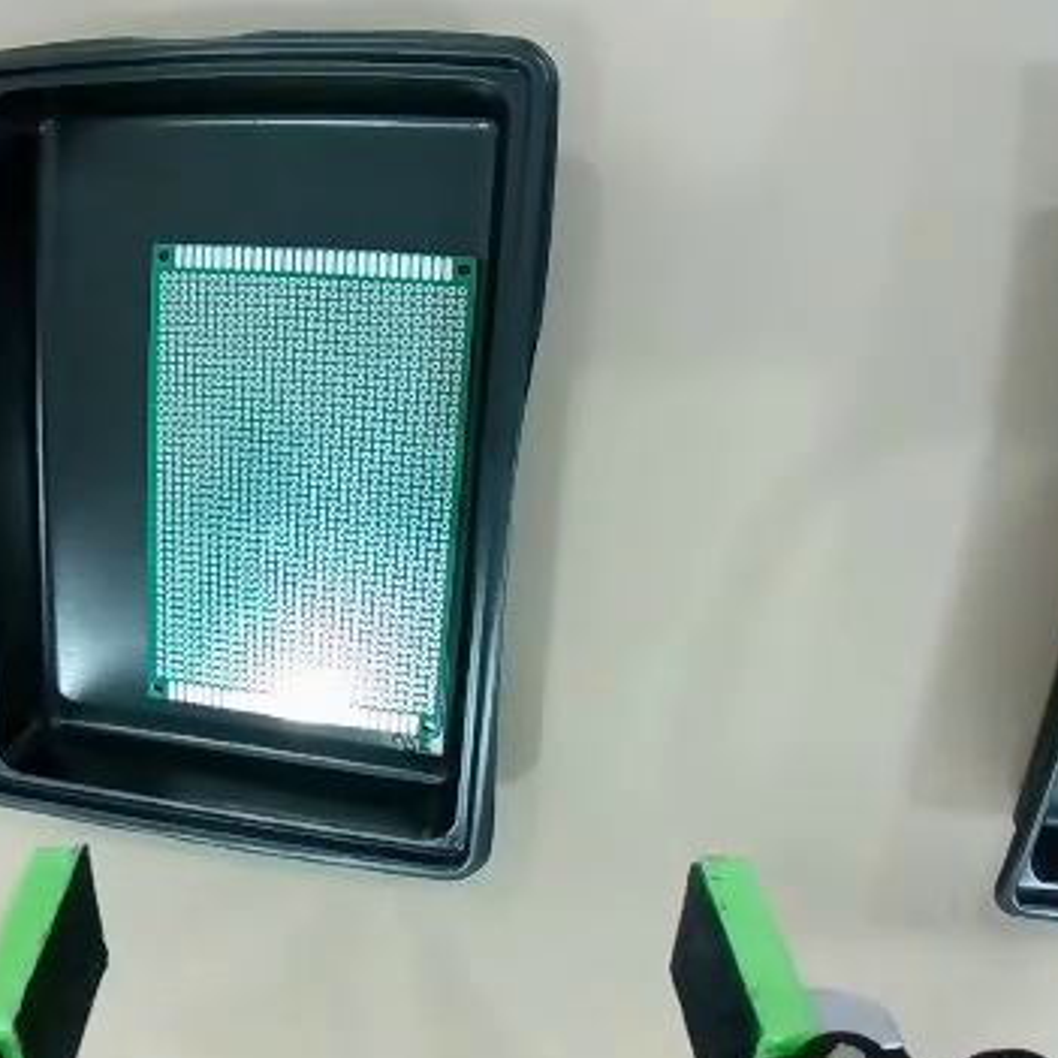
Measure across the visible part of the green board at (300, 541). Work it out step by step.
Real span ≈ 12.1 cm
Edges: (291, 721), (315, 248)
Apparent span = √((315 - 291)² + (721 - 248)²) = 474 px
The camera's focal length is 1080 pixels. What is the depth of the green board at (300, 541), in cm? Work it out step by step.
Distance from the camera = focal length × real span / apparent span = 1080 × 12.1 / 474 = 27.6 cm
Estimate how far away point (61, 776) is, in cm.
27.1
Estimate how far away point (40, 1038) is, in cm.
10.8
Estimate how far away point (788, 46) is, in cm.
21.5
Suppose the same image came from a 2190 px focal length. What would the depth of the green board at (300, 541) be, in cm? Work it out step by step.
Distance from the camera = focal length × real span / apparent span = 2190 × 12.1 / 474 = 55.9 cm
